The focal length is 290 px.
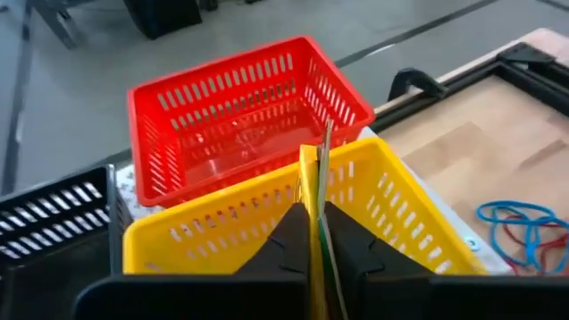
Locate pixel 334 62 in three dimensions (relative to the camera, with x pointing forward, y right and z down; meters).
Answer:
(1.970, 0.341, -0.666)

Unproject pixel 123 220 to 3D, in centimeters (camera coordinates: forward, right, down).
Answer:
(19.9, -11.1, 4.2)

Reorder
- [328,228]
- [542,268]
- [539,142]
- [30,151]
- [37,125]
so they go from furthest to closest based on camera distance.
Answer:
1. [37,125]
2. [30,151]
3. [539,142]
4. [542,268]
5. [328,228]

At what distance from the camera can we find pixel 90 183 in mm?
202

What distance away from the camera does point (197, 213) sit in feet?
0.52

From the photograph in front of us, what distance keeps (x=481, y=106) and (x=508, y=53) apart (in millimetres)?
127

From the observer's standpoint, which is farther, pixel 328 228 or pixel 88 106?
pixel 88 106

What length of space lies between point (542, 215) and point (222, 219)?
0.37 metres

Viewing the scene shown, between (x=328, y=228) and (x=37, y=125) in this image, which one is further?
(x=37, y=125)

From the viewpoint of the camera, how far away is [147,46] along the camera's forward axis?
231.5 centimetres

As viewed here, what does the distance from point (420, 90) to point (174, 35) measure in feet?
7.94

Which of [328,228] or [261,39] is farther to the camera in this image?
[261,39]

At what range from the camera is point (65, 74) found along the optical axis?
217.2 cm

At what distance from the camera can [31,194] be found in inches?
7.52

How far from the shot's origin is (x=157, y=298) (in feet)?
0.12

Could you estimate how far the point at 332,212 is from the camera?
0.313ft

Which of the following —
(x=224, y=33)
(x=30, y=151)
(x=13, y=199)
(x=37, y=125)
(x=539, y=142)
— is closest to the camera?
(x=13, y=199)

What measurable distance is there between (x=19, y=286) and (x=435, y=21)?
2.61 meters

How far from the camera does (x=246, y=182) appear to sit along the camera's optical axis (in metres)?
0.16

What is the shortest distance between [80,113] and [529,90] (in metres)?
2.23

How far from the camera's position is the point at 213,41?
7.480 ft

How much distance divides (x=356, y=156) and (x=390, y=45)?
2129 mm

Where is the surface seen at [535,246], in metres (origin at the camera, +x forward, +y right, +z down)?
(0.307, 0.273, 0.094)
